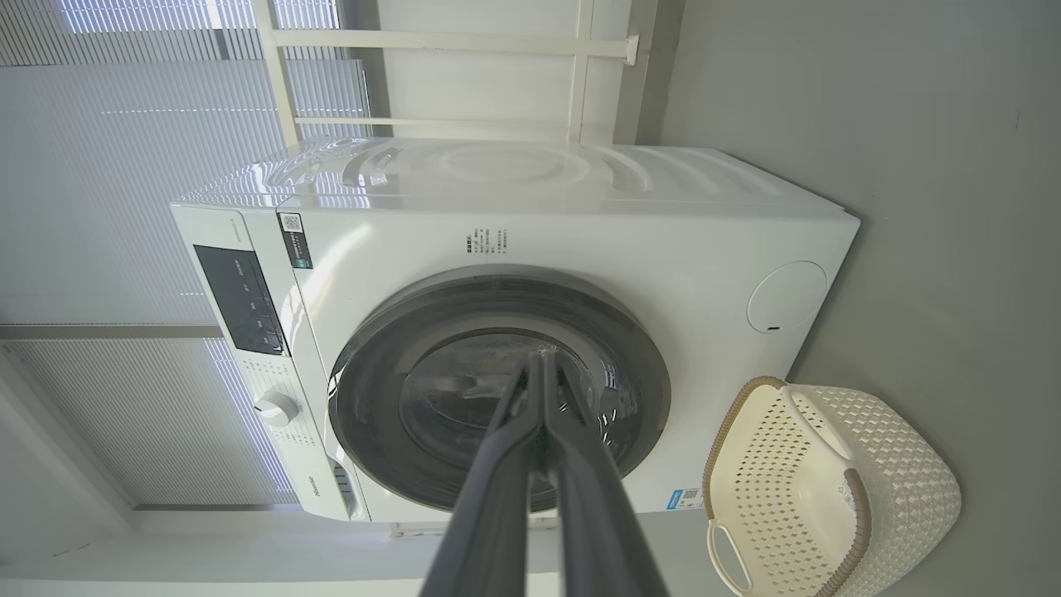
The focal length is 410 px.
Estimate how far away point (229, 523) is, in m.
1.775
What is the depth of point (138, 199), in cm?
116.0
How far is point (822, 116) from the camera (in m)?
0.535
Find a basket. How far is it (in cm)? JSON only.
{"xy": [864, 512], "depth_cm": 32.2}
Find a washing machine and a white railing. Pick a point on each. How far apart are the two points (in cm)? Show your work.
Washing machine: pixel (407, 259), depth ≈ 44.3 cm
White railing: pixel (580, 46), depth ≈ 97.8 cm
Difference in the image plane ≈ 62.6 cm
Depth difference = 97.8 - 44.3 = 53.5 cm
Straight-line distance = sqrt(difference in the image plane^2 + depth difference^2) = sqrt(62.6^2 + 53.5^2) = 82.3 cm
